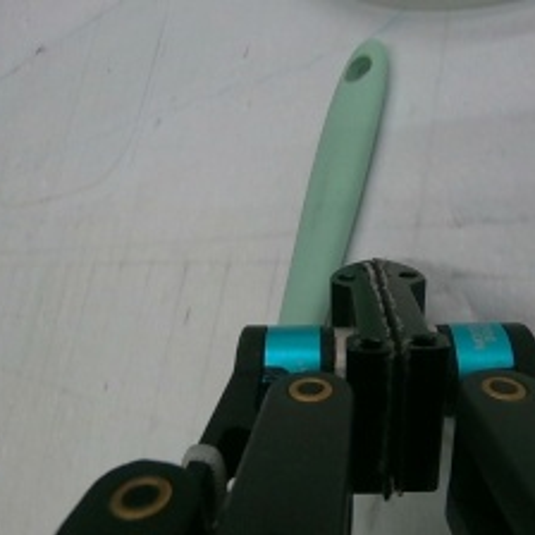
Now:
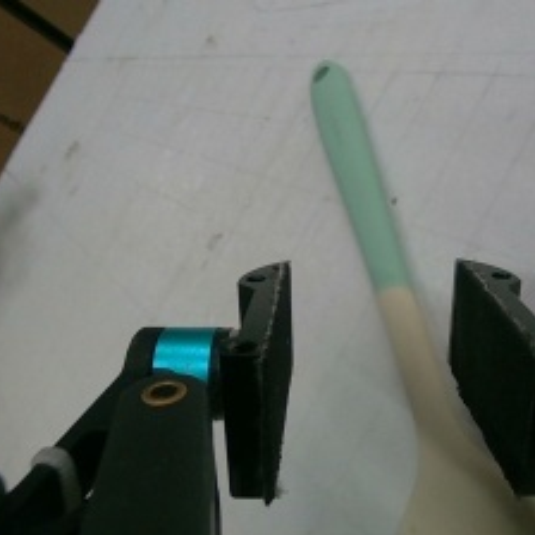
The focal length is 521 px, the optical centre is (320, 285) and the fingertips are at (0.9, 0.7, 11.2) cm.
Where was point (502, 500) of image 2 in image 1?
out of view
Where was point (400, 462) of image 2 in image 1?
out of view
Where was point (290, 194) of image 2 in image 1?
[40, 390]
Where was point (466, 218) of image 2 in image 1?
[148, 395]
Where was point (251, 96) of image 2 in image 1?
[6, 294]
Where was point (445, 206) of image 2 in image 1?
[135, 387]
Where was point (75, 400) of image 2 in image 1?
out of view
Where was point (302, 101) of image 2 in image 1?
[40, 296]
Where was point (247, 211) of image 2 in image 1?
[13, 411]
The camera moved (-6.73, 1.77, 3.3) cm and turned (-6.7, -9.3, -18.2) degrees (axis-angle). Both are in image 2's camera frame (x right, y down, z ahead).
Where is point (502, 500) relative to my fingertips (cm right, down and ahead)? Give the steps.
Match in image 1: out of view, so can't triangulate
Estimated depth ≈ 9.2 cm
Right of the camera = (x − centre x) × depth ÷ focal length = (502 − 320) × 9.2 ÷ 521 = 3.2 cm
Down from the camera = (y − centre y) × depth ÷ focal length = (500 − 285) × 9.2 ÷ 521 = 3.8 cm
From the fingertips = (right, down, depth) − fingertips = (3.2, 3.8, 9.2) − (0.9, 0.7, 11.2) = (2.3, 3.1, -2.0) cm
Is that point where the fingertips would close? no
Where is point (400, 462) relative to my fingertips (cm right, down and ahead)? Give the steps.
Match in image 1: out of view, so can't triangulate
Estimated depth ≈ 11.7 cm
Right of the camera = (x − centre x) × depth ÷ focal length = (400 − 320) × 11.7 ÷ 521 = 1.8 cm
Down from the camera = (y − centre y) × depth ÷ focal length = (462 − 285) × 11.7 ÷ 521 = 4.0 cm
From the fingertips = (right, down, depth) − fingertips = (1.8, 4.0, 11.7) − (0.9, 0.7, 11.2) = (0.9, 3.3, 0.5) cm
Is that point where the fingertips would close? no
